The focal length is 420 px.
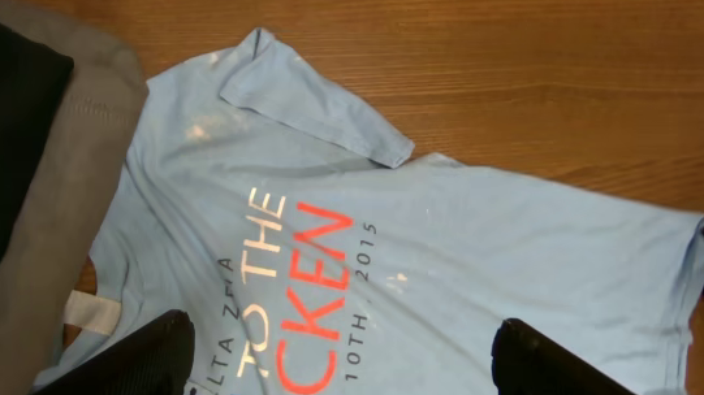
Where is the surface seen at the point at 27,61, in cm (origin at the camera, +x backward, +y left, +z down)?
(-25.1, 19.8, -8.3)

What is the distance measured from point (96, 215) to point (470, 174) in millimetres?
353

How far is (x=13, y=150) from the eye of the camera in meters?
0.257

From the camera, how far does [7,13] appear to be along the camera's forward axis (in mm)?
295

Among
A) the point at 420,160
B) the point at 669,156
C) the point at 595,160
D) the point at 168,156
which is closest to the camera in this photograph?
the point at 168,156

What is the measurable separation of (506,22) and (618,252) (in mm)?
308

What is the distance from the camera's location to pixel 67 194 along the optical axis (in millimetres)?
289

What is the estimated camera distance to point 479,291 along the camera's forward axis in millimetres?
453

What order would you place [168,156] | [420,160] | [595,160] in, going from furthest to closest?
[595,160] > [420,160] > [168,156]

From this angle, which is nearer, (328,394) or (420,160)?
(328,394)

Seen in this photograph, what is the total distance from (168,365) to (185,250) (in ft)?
0.994

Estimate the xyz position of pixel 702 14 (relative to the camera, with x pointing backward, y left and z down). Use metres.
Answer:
(-0.599, -0.501, -0.262)

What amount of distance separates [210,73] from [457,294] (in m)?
0.328

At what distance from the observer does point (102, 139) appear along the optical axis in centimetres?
29.8

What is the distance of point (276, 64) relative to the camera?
401 millimetres

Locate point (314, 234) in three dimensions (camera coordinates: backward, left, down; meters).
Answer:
(-0.403, 0.036, 0.035)

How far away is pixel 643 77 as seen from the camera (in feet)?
1.817

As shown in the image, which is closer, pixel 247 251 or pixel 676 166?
pixel 247 251

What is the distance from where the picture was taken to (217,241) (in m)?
0.376

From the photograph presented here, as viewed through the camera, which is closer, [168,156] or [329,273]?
[168,156]

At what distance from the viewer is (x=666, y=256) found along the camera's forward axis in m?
0.539

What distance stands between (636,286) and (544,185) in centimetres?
17.8

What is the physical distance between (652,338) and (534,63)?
14.34 inches
